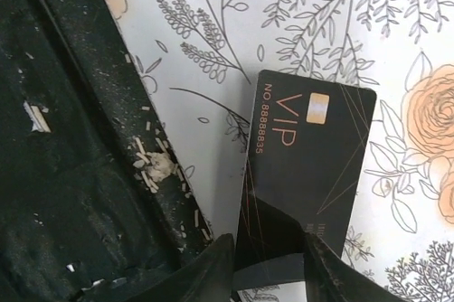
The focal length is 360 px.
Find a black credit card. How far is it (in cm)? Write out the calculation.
Location: (310, 124)
Edge pixels: (286, 254), (318, 81)
Span in the image = √((318 - 286)² + (254 - 81)²) = 176 px
Physical span ≈ 6.9 cm
Distance = focal length × physical span / span in the image = 360 × 6.9 / 176 = 14.1 cm
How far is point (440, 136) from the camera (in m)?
0.155
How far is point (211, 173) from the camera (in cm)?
14.5
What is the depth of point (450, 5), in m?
0.139
